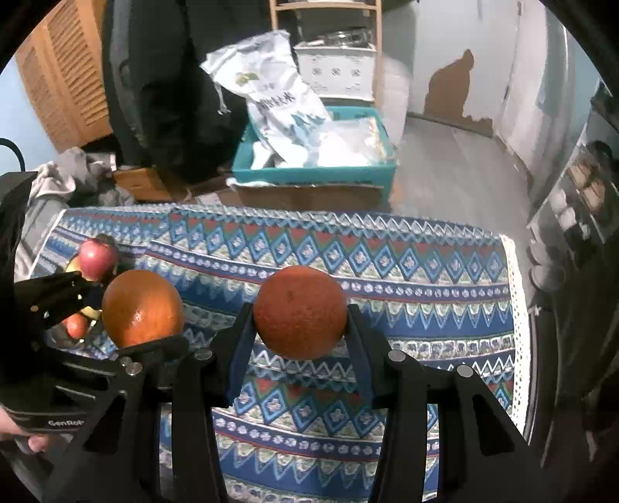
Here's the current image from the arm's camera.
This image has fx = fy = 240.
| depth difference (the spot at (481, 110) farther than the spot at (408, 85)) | 10.7 inches |
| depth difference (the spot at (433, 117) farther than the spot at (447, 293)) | 37.2 inches |
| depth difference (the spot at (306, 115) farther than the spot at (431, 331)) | 10.3 inches |
